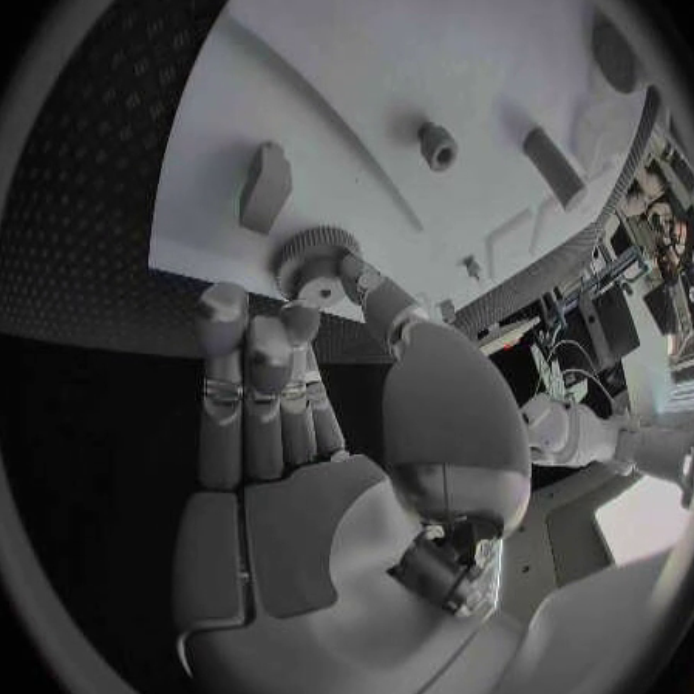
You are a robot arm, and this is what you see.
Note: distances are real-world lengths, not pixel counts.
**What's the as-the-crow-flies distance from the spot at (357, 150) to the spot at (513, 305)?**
596 millimeters

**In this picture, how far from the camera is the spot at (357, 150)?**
79 millimeters

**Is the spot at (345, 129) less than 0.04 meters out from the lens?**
no

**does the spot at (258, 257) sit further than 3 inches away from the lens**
yes

